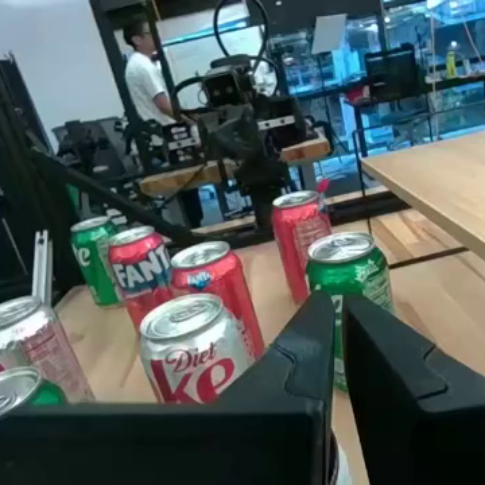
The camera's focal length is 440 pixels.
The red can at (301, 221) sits 14.8 inches from the gripper's fingertips.
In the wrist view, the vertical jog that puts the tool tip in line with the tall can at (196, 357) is 4.2 inches down.
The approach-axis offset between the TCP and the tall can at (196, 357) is 5.1 inches.
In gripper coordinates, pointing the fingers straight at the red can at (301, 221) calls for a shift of 0.5 inches left and 3.8 inches down.
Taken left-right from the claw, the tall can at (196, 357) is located 3.0 inches left.
